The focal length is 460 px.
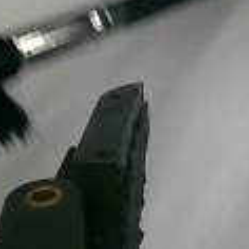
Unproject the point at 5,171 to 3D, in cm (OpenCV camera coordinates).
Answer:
(-4.6, 1.8, 18.8)

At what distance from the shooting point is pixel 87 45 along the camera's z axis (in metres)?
0.215

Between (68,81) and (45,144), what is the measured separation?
31mm

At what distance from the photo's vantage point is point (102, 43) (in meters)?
0.216

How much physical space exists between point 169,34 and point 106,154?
0.508 ft

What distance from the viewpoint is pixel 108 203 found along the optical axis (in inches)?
2.97

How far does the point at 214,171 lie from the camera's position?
0.193 m

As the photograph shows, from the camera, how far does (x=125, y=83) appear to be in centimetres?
20.8

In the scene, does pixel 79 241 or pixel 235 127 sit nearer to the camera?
pixel 79 241

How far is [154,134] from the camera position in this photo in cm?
19.9

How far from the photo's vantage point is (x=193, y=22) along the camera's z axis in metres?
0.226

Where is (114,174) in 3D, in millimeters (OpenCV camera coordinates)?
(-1, 8, 74)

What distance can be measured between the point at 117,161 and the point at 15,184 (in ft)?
0.395

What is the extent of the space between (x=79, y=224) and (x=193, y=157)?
0.135 meters

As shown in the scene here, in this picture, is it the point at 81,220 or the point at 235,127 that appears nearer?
the point at 81,220

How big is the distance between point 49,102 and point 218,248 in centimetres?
9.2

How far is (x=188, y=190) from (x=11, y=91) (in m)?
0.086

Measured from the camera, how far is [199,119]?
0.203 meters

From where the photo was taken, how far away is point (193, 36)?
0.729 feet

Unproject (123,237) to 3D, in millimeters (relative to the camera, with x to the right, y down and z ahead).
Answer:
(0, 18, 77)
